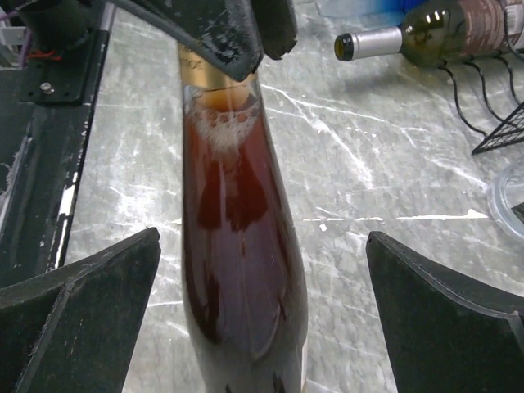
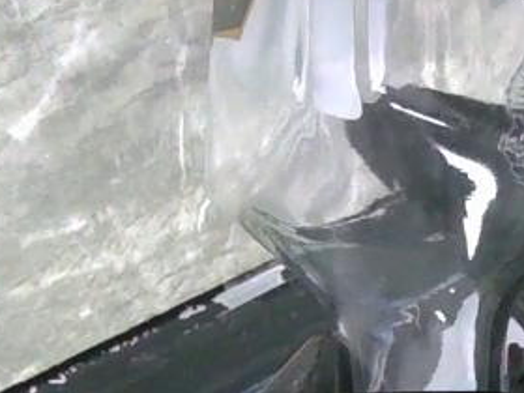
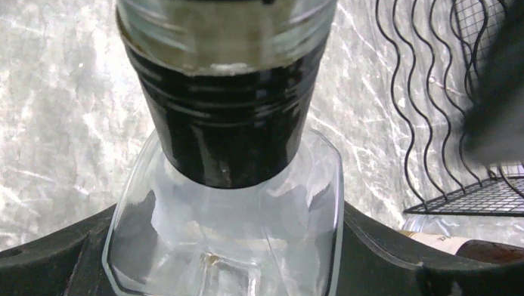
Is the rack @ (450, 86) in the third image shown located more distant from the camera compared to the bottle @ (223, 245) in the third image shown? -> yes
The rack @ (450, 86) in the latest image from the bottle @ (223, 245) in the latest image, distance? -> about 48.3 cm
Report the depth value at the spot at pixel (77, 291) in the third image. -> about 7.5 cm
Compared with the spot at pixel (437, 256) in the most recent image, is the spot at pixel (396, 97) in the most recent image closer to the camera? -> no
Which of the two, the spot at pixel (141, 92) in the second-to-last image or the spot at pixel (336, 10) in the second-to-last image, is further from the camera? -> the spot at pixel (141, 92) in the second-to-last image
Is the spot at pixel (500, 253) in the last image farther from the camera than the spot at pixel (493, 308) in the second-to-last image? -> yes
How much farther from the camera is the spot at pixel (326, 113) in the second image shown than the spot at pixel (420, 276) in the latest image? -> 7.3 cm
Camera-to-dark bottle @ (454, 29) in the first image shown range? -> about 37.2 cm
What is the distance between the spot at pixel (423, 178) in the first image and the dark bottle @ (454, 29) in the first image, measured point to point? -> about 16.4 cm
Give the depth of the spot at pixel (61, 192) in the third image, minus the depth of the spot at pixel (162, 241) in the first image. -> -13.2 cm
